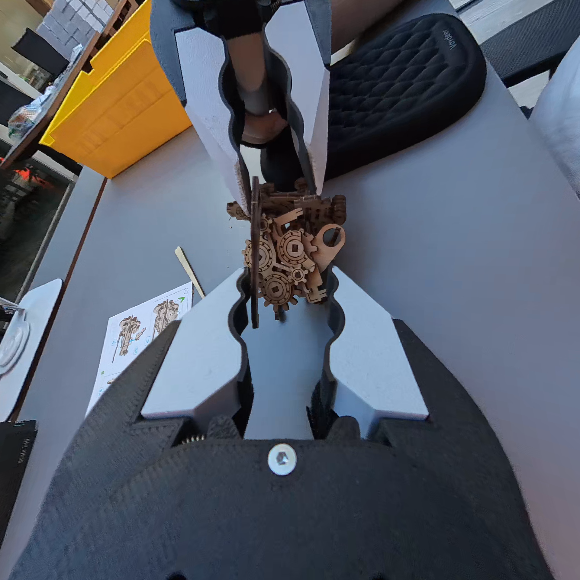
(1) Is pixel (549, 136) nearer to the point the photo was taken from than pixel (233, 410)?
Options: Yes | No
Solution: No
(2) So how far away from us is pixel (5, 247) in this picture?
Options: 3647 mm | 7619 mm
Solution: 3647 mm
(3) What distance separates pixel (59, 286) from the camera?
Options: 408 mm | 187 mm
Solution: 408 mm
(4) which of pixel (549, 470) and pixel (252, 437) does the camera see from farther away
Options: pixel (549, 470) | pixel (252, 437)
Solution: pixel (252, 437)
(5) Depth of pixel (144, 180) from the viewer?
Options: 404 mm | 650 mm
Solution: 404 mm
(6) how far apart pixel (5, 247) and pixel (252, 437)
Options: 5540 mm | 3487 mm
Solution: 5540 mm
